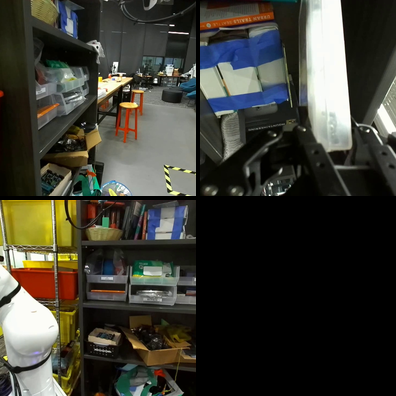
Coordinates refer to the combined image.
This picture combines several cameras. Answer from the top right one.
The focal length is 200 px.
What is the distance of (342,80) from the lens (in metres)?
0.141

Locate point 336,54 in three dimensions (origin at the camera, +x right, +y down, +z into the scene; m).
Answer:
(0.028, -0.031, 0.145)

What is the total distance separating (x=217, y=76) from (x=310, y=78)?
1.040ft

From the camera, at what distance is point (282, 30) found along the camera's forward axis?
2.144 feet

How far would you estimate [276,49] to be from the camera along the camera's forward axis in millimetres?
391

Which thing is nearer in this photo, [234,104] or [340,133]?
[340,133]

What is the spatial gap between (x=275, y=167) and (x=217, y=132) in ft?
1.341

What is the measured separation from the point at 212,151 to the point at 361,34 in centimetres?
40.3

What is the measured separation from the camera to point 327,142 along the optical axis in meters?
0.131

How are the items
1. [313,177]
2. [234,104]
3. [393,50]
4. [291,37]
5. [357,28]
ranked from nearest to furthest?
1. [313,177]
2. [393,50]
3. [357,28]
4. [234,104]
5. [291,37]

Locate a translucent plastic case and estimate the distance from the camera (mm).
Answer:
[325, 76], 140 mm

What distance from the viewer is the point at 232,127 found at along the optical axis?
0.565 metres

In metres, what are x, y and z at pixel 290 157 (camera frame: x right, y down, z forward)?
(-0.005, 0.036, 0.120)

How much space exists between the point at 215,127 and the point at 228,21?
0.248 meters

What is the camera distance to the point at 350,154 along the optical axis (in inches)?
5.45

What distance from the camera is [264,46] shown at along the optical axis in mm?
378

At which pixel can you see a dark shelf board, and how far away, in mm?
[365,40], 374 mm

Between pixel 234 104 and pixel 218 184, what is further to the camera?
pixel 234 104

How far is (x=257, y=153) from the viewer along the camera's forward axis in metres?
0.099
